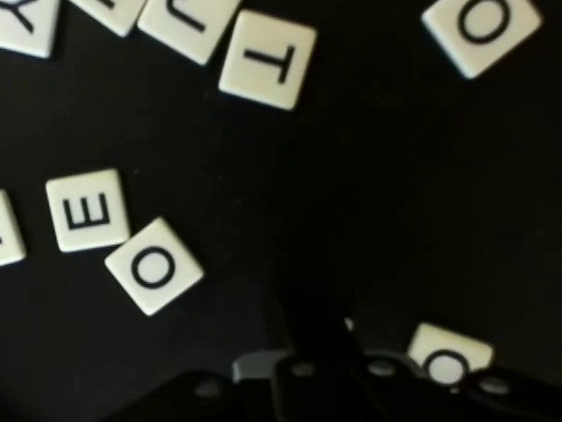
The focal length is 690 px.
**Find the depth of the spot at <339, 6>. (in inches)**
Around 6 in.

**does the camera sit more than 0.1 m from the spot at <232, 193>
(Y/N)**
Y.

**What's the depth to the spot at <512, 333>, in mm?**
Around 179 mm.

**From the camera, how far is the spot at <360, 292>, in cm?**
Around 18 cm.

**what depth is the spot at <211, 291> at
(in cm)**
Around 17 cm.

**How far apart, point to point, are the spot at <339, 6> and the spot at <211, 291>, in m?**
Around 0.07 m.

